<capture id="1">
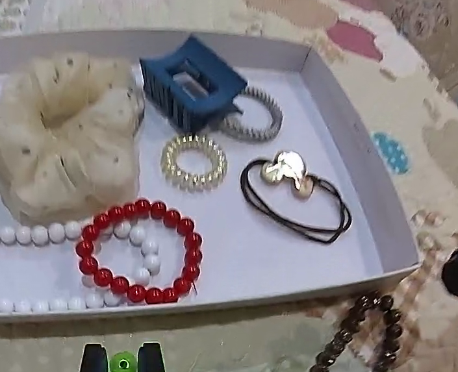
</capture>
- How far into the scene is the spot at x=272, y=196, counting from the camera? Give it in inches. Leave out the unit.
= 10.2
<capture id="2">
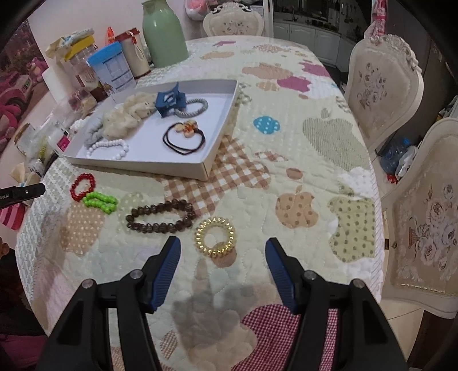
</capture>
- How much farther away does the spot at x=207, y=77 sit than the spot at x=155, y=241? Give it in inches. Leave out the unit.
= 6.8
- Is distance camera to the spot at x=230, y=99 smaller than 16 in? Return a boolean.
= True
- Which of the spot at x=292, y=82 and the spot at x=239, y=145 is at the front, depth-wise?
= spot at x=239, y=145
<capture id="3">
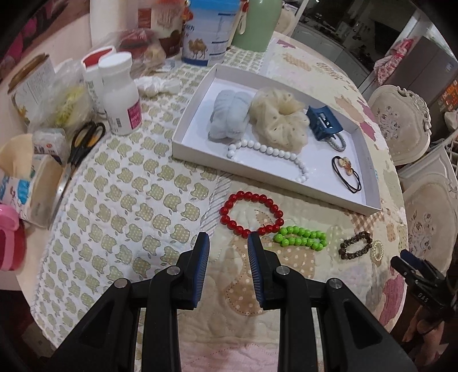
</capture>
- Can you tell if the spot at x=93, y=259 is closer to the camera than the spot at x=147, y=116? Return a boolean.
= True
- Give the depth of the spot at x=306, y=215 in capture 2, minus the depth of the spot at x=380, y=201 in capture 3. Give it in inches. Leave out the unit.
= -1.9
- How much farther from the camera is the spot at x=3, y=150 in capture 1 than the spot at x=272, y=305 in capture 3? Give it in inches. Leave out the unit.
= 4.7
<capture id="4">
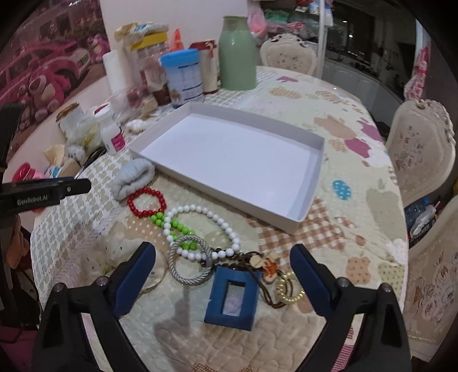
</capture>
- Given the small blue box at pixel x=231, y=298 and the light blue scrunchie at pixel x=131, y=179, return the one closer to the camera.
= small blue box
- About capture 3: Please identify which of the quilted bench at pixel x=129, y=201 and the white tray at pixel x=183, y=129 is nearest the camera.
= quilted bench
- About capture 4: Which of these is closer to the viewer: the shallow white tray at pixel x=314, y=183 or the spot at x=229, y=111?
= shallow white tray at pixel x=314, y=183
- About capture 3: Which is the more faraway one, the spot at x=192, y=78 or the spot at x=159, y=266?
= spot at x=192, y=78
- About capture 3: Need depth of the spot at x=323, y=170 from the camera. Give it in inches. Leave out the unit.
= 9.8
